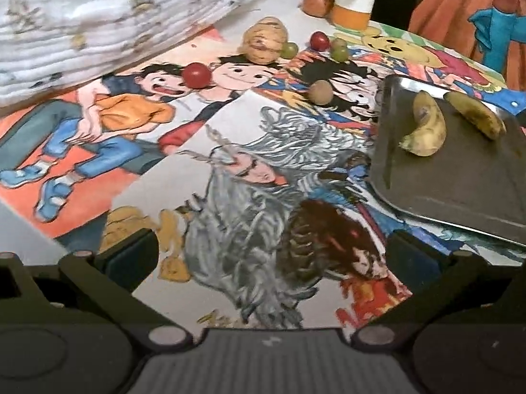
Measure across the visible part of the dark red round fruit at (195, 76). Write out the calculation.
Actual size ≈ 3.2 cm
Endpoints: (182, 76), (211, 76)
Apparent size = 211 − 182 = 29 px
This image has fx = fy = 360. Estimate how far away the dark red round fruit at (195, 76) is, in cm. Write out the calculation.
Distance from the camera = focal length × actual size ÷ apparent size = 360 × 3.2 ÷ 29 = 39.7 cm
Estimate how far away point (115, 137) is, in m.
0.283
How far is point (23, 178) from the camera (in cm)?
21.8
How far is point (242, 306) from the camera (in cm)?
17.0
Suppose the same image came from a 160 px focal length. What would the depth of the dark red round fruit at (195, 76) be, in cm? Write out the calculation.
Distance from the camera = focal length × actual size ÷ apparent size = 160 × 3.2 ÷ 29 = 17.7 cm
